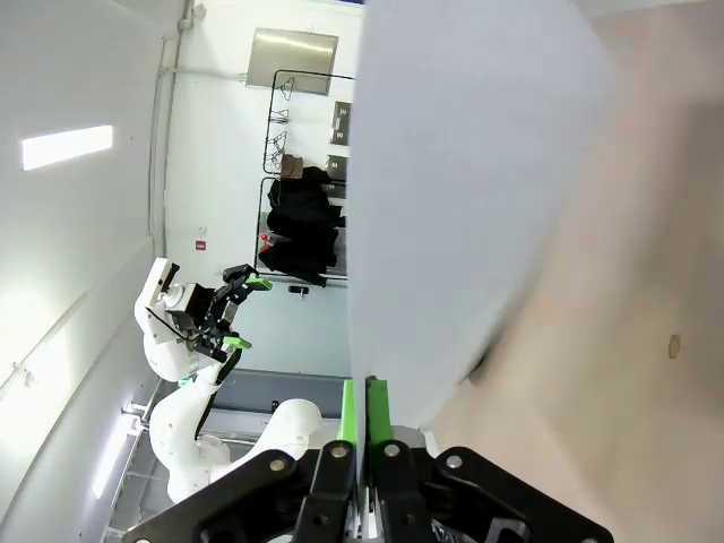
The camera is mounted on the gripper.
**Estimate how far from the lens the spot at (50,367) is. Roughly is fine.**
2.03 m

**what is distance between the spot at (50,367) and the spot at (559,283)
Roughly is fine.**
2.83 m

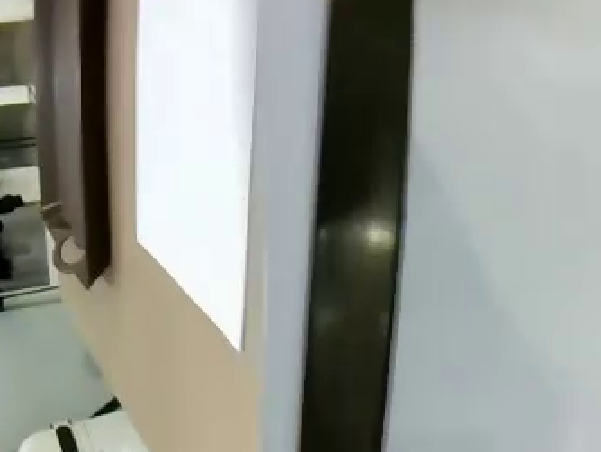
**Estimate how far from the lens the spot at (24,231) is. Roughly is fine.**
4.27 m

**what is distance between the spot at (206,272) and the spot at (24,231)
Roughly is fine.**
4.26 m

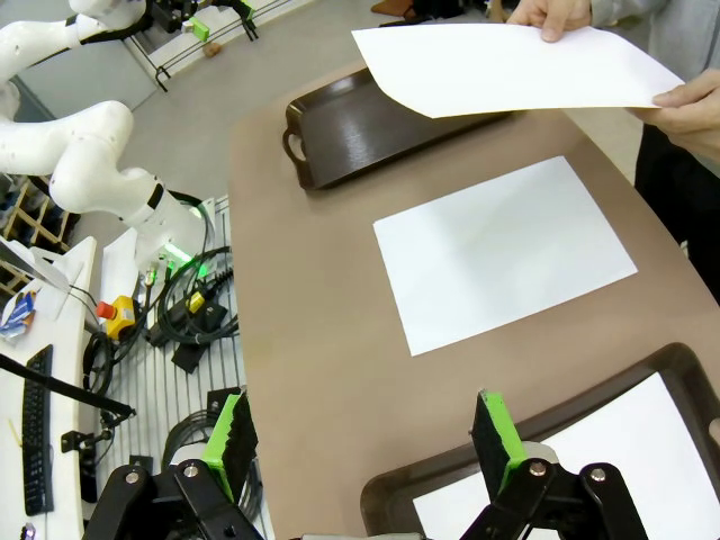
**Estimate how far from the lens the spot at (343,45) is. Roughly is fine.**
2.69 m

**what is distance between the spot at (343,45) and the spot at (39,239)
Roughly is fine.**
2.87 m

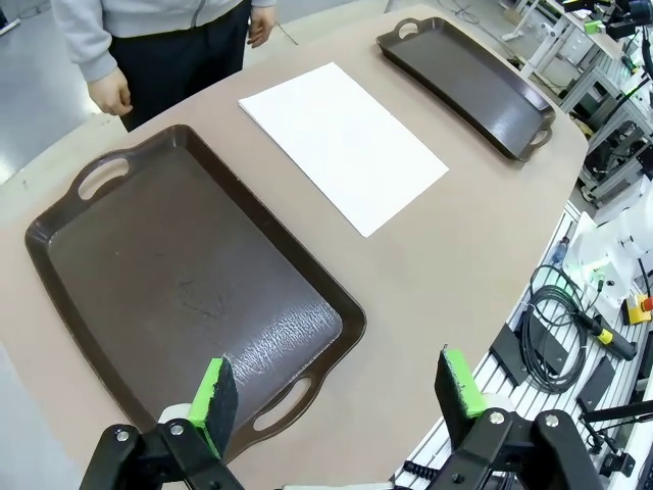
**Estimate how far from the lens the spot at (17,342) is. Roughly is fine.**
0.35 m

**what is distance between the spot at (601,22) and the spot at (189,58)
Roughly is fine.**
0.80 m

